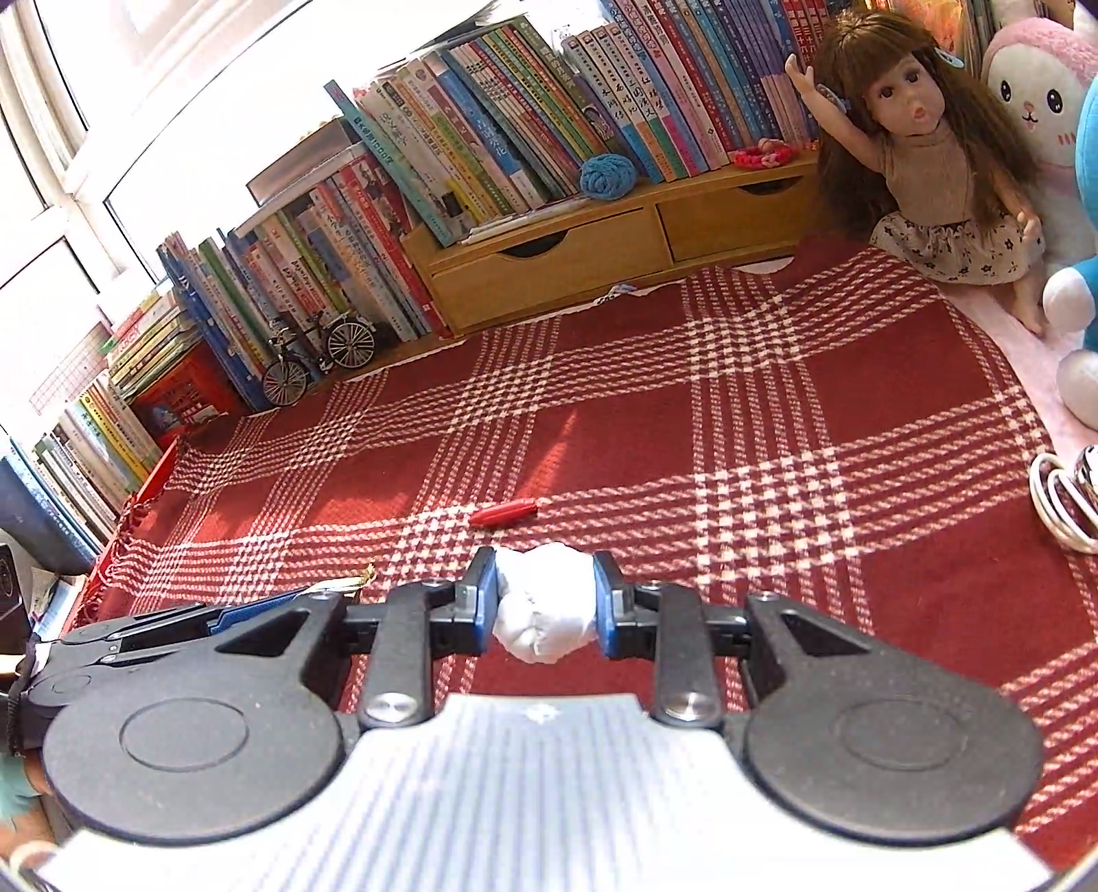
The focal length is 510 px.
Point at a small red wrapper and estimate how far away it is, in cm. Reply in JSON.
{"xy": [505, 513], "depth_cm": 31.3}
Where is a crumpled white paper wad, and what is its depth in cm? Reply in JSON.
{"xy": [546, 608], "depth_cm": 12.2}
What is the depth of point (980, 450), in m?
0.20
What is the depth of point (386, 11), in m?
0.47
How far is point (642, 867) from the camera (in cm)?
3.3
